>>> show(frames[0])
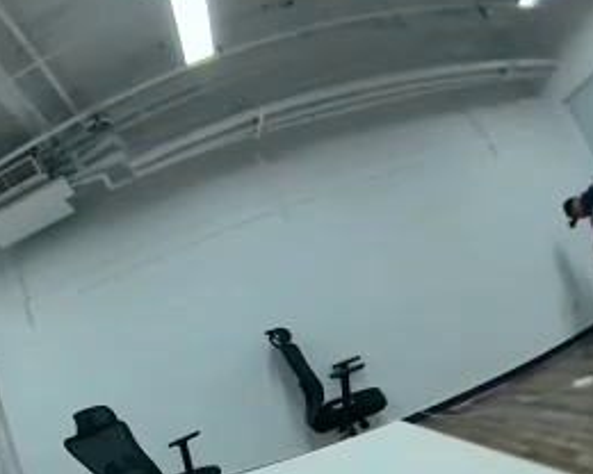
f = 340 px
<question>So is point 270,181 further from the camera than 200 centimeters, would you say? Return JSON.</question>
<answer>{"answer": true}</answer>
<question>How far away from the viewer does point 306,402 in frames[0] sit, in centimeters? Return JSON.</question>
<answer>{"answer_cm": 245}</answer>
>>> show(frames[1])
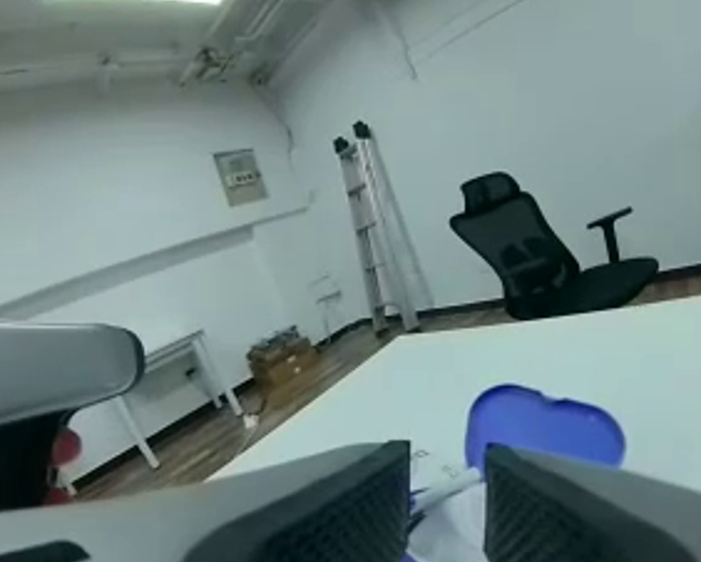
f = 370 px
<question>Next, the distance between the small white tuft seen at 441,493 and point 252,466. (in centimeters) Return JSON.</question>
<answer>{"answer_cm": 28}</answer>
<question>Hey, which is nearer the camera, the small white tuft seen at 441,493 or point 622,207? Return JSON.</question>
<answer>{"answer": "small white tuft seen at 441,493"}</answer>
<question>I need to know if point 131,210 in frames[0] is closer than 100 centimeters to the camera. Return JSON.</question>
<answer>{"answer": false}</answer>
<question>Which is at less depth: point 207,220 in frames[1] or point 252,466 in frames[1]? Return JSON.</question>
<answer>{"answer": "point 252,466 in frames[1]"}</answer>
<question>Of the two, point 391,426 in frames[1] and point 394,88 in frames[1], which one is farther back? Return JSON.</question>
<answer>{"answer": "point 394,88 in frames[1]"}</answer>
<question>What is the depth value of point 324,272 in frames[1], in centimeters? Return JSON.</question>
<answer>{"answer_cm": 426}</answer>
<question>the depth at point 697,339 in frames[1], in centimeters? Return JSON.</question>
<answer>{"answer_cm": 25}</answer>
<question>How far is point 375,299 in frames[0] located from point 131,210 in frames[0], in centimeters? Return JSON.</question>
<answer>{"answer_cm": 230}</answer>
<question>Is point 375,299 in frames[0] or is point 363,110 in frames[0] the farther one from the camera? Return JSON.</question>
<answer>{"answer": "point 363,110 in frames[0]"}</answer>
